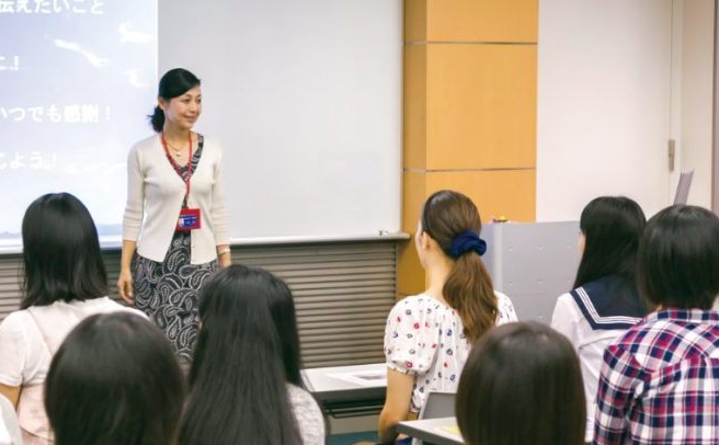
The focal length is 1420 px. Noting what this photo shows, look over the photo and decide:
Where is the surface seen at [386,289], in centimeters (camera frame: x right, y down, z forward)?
(14, 36, 756)

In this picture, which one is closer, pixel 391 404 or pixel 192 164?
pixel 391 404

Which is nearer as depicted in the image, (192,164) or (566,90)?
(192,164)

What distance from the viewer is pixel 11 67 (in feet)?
21.0

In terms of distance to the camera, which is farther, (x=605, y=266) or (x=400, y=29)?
(x=400, y=29)

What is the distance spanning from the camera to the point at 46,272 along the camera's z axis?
12.7 ft

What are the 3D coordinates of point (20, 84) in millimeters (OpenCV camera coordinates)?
(-1553, -631, 6432)

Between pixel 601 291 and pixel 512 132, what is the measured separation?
3427 millimetres

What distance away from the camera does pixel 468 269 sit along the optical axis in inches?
174

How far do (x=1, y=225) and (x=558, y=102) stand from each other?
125 inches

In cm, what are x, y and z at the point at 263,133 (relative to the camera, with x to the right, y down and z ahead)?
(-48, -45, 708)

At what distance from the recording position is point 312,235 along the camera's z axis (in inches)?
286

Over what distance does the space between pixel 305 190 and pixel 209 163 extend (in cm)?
82

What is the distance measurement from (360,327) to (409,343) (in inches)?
123

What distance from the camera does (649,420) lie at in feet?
11.4

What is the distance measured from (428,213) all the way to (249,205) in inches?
107

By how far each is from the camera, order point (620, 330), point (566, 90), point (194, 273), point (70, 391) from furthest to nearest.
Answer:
point (566, 90) > point (194, 273) > point (620, 330) > point (70, 391)

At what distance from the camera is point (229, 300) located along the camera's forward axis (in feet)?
9.68

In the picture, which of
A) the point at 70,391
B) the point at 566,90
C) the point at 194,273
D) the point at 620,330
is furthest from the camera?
the point at 566,90

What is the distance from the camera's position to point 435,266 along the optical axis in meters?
4.47

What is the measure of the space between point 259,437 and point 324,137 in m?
4.48

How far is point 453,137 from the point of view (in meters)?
7.43

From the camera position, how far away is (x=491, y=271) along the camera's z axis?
7.08 metres
